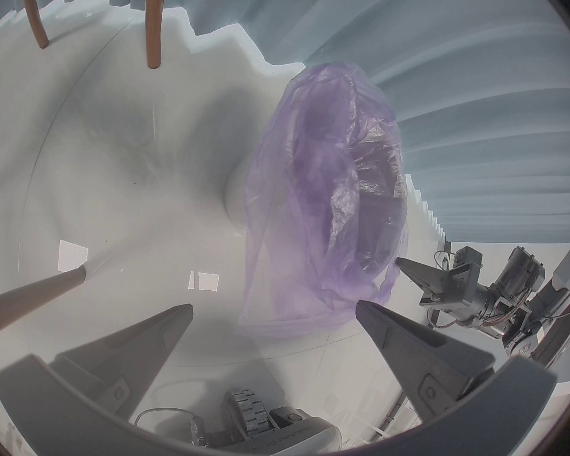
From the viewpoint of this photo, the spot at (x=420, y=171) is 696 mm away.
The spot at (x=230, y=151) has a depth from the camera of 327 mm.
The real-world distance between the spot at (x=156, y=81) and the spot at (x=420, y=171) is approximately 1012 mm.
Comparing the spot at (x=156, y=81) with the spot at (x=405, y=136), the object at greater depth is the spot at (x=405, y=136).
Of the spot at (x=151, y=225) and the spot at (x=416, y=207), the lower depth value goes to the spot at (x=151, y=225).
